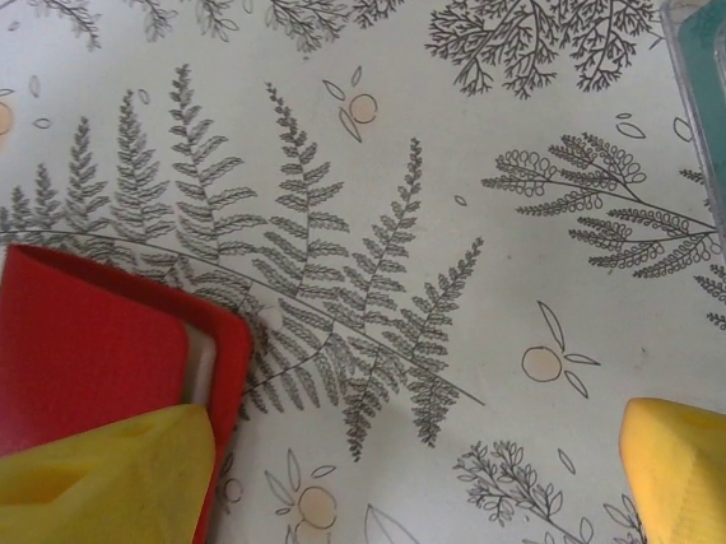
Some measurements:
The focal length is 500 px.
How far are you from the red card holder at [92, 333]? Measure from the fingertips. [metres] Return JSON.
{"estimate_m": 0.089}
